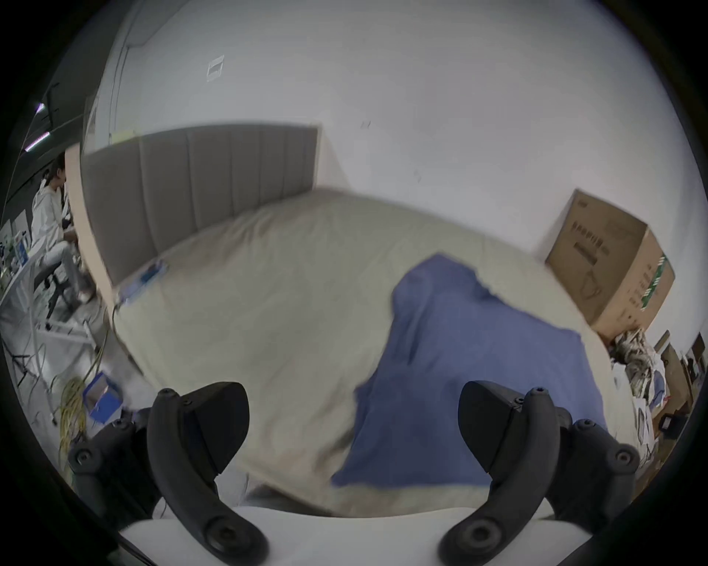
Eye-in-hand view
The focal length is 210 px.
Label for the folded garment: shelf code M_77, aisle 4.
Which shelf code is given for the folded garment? The shelf code given is M_77.
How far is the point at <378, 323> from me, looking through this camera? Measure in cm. 37.7
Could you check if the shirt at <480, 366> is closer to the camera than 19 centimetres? No
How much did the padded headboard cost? Can't tell from the photo.
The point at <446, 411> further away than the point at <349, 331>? No
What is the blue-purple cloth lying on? It is lying on the bed, on top of the beige sheet.
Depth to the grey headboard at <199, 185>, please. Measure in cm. 48.4
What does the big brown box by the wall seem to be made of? It seems to be made of cardboard.
